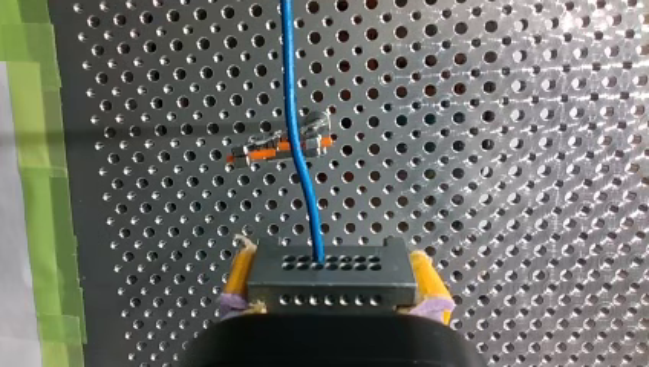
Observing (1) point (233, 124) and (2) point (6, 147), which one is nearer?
(1) point (233, 124)

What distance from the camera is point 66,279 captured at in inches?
14.88

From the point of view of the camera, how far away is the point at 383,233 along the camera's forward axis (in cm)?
34.4

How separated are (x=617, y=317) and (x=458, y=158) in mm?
168

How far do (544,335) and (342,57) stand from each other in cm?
25.4

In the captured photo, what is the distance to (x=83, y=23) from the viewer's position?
33.2cm

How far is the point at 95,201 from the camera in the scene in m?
0.360

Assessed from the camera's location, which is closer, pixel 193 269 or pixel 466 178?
pixel 466 178

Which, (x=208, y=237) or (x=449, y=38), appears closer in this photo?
(x=449, y=38)

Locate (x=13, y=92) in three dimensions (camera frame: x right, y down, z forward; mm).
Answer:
(-237, -79, 349)

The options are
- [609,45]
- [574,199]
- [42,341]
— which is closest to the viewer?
[609,45]

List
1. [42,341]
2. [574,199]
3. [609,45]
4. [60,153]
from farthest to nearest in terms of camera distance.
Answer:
[42,341] → [60,153] → [574,199] → [609,45]

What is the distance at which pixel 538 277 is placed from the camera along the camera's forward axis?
1.127 ft

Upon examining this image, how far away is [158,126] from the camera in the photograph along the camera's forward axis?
1.125 feet

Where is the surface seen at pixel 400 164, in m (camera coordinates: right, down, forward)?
(0.053, -0.023, 0.331)

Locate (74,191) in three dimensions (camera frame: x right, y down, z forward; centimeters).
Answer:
(-19.6, -0.4, 36.1)

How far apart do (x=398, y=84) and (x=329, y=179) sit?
0.272 ft

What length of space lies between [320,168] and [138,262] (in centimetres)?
16.5

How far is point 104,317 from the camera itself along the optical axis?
0.382 metres

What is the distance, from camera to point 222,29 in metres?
0.323

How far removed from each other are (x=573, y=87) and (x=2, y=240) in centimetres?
45.0

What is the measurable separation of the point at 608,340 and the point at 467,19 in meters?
0.256

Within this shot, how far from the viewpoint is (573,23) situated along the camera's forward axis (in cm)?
30.2
